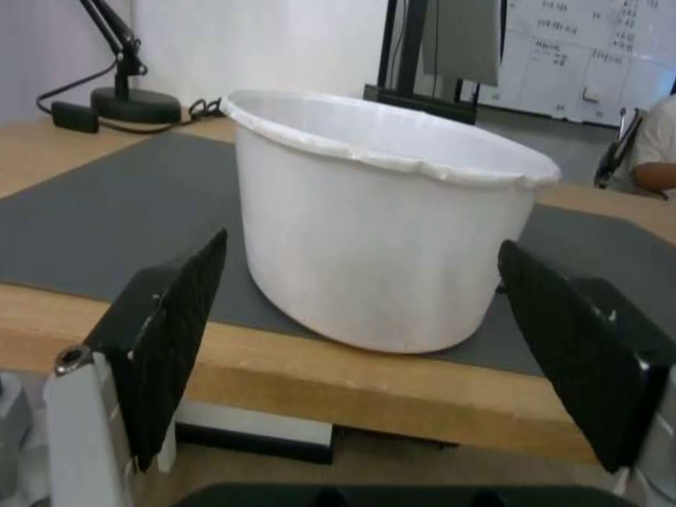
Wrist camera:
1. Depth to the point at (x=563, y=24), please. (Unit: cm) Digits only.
256.5
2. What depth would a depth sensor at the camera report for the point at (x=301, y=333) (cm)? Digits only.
23.9
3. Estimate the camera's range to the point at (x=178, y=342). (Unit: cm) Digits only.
9.6
